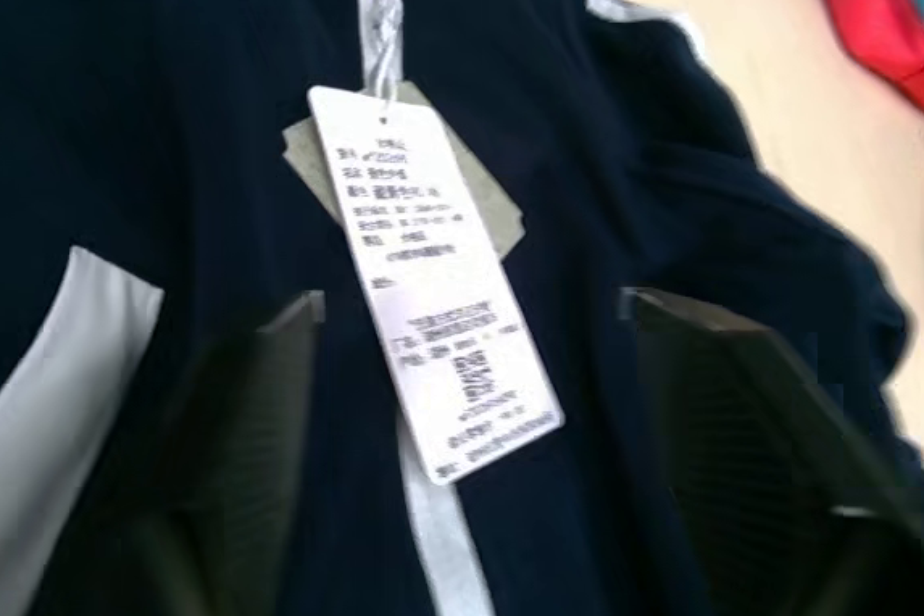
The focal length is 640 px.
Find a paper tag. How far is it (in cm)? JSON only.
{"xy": [471, 382], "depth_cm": 15.5}
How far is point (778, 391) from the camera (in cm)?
6.5
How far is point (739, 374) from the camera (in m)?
0.068
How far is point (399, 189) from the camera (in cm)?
16.9
